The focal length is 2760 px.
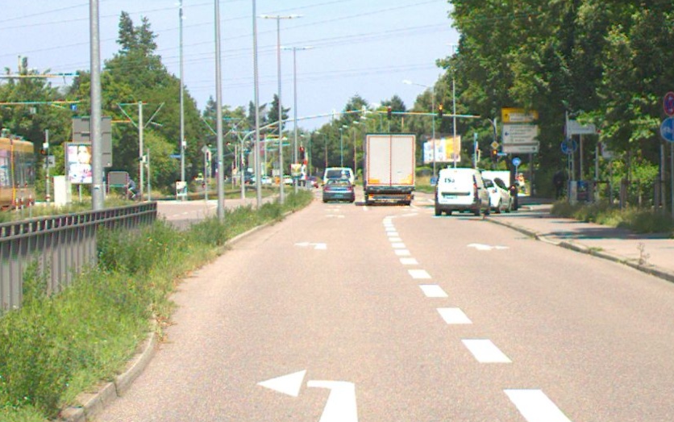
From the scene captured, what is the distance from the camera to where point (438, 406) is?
17.9 meters

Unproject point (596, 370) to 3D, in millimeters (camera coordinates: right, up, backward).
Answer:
(1993, -1220, -21235)

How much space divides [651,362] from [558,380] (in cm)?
228

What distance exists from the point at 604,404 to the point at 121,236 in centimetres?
1694

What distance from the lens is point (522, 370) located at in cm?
2103

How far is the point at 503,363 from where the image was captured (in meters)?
22.0

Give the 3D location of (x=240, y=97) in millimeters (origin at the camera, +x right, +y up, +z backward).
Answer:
(-2453, 2878, -70615)

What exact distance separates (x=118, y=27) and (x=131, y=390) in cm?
2369

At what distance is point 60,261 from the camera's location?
26.8m

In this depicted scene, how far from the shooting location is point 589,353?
75.6ft

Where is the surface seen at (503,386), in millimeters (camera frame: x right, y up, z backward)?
(1178, -1232, -19575)

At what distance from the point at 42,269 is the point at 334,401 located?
8.57m

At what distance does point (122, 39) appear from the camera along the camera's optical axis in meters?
41.4

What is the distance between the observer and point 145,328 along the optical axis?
2298 centimetres

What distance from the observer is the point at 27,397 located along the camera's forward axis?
1544 centimetres

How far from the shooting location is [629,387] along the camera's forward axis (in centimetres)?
1943
